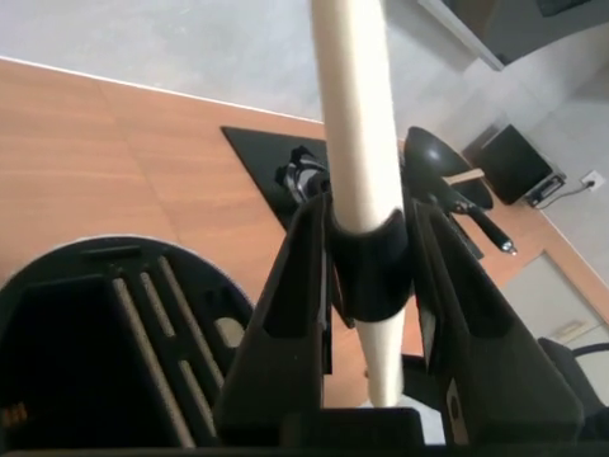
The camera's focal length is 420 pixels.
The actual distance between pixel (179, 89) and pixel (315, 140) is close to 31.2 cm.
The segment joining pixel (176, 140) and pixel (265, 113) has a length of 28.7 cm.
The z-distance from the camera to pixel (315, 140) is 92.4 cm.
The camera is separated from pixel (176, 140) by 62.0 cm.
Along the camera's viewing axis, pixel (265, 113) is 86.4 cm out.
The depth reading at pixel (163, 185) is 54.4 cm.
